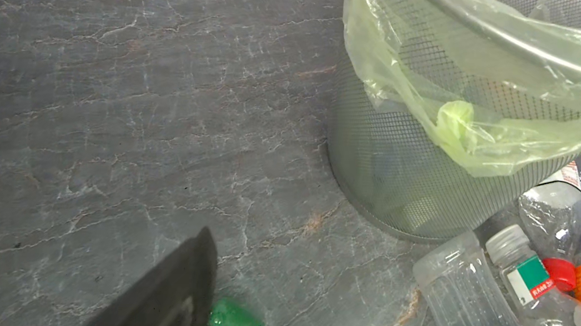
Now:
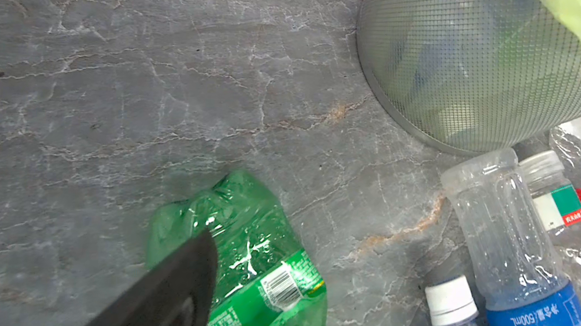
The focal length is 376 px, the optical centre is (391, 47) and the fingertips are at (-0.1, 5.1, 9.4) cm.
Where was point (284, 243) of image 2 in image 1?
out of view
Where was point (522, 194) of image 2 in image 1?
[483, 277]
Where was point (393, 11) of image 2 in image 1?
[345, 128]
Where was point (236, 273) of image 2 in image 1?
out of view
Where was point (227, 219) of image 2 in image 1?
out of view
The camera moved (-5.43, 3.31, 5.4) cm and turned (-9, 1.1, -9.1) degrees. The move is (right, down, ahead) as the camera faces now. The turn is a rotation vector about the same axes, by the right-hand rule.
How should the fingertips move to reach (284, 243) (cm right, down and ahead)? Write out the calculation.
Match in image 1: out of view, so can't triangulate
Depth by eye ≈ 24.2 cm
Right of the camera ≈ -7.0 cm
Down from the camera ≈ 11.9 cm
From the fingertips = (right, down, depth) - fingertips = (-7.0, 11.9, 24.2) - (-0.1, 5.1, 9.4) = (-6.9, 6.8, 14.8) cm
Would the fingertips close on that exact spot? no
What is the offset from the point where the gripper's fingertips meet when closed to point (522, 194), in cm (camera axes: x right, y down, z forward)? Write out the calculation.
Match in image 1: (483, 277)
Lens distortion: small
With the camera's turn undone = (483, 277) rotated by (9, -1.1, 9.1) degrees = (439, 212)
Parallax in x = 439 - 522 = -83 px
Pixels from centre = 439 - 391 = 48 px
Depth = (focal length · move right - pixels from centre · move ahead) / parallax = (376 · (-5.43) - 48 · 5.4) / (-83) = (-2041.68 - 259.2) / (-83) = -2300.88 / (-83) = 27.7 cm
Right of the camera ≈ 9.6 cm
Down from the camera ≈ 10.2 cm
From the fingertips = (right, down, depth) - fingertips = (9.6, 10.2, 27.7) - (-0.1, 5.1, 9.4) = (9.7, 5.1, 18.3) cm
Would the fingertips close on that exact spot? no
